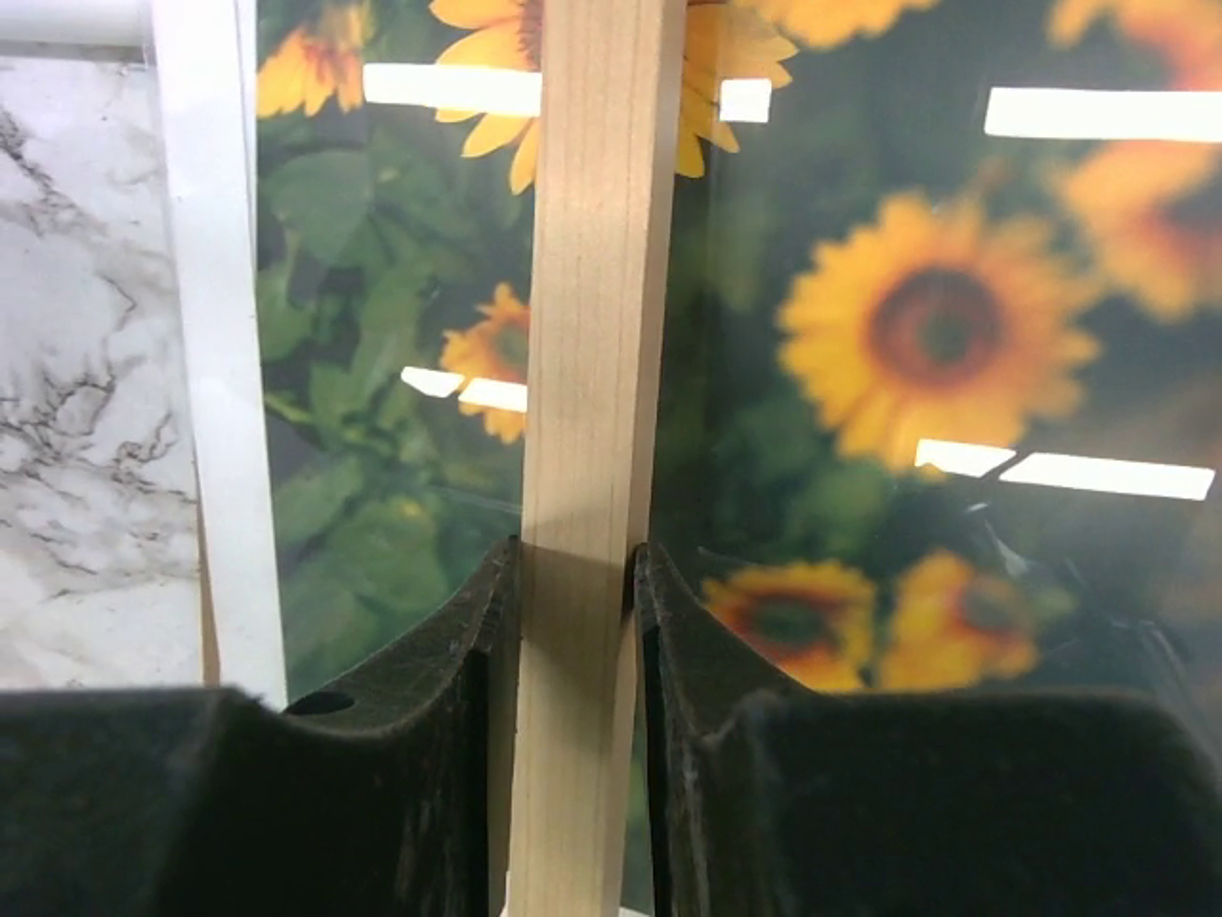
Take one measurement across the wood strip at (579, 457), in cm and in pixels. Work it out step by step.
Real size: about 2.4 cm
Endpoints: (526, 455), (652, 460)
Size in pixels = sqrt((652 - 526)^2 + (460 - 455)^2) = 126 px
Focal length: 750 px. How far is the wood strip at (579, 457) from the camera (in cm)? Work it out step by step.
Depth = focal length * real size / size in pixels = 750 * 2.4 / 126 = 14.3 cm
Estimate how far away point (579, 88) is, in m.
0.134
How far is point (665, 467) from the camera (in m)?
0.174
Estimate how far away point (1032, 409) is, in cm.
14.8
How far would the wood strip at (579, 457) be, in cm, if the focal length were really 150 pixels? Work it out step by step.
Depth = focal length * real size / size in pixels = 150 * 2.4 / 126 = 2.9 cm
